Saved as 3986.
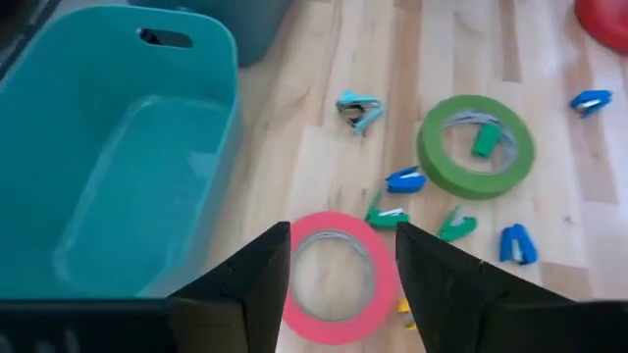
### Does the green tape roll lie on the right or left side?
right

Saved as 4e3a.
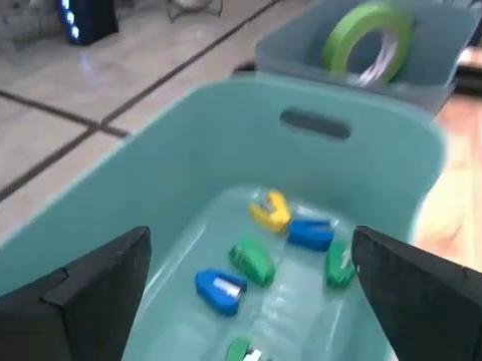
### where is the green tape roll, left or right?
right

